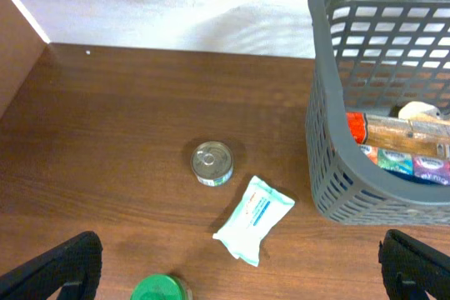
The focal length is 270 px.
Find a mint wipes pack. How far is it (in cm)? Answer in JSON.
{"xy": [263, 207], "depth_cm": 44.9}
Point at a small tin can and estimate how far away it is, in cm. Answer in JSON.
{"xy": [212, 159], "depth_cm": 48.4}
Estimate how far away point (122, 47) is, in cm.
66.0
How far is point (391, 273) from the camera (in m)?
0.090
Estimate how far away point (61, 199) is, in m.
0.478
